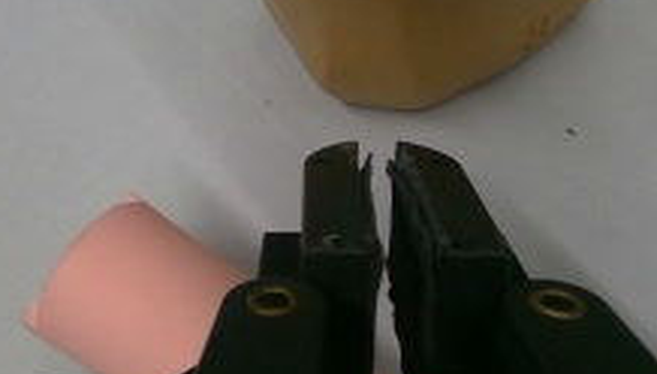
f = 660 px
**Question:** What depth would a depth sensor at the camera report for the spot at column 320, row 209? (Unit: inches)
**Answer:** 3.2

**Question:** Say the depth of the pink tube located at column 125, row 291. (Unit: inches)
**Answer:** 4.3

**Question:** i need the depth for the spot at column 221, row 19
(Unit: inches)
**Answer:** 6.8

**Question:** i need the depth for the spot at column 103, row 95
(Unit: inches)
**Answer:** 6.6

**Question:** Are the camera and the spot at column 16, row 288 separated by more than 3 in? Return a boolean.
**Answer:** true

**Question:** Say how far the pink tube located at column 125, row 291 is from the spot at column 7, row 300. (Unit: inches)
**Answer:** 2.2

